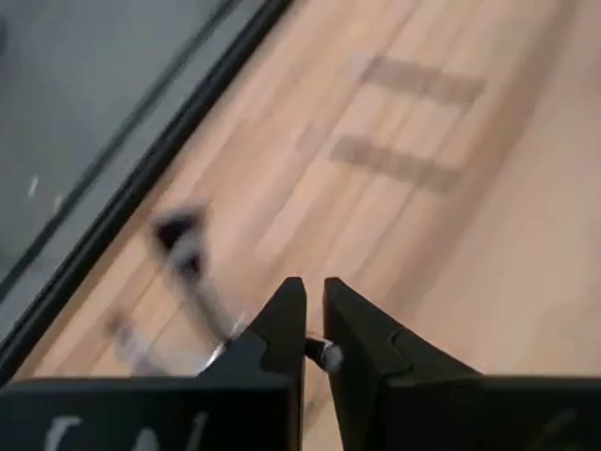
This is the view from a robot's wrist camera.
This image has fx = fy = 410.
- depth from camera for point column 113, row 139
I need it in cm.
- 165.7 cm
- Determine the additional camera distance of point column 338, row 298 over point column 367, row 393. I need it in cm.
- 2.3 cm
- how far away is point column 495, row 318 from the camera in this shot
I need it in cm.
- 29.2 cm
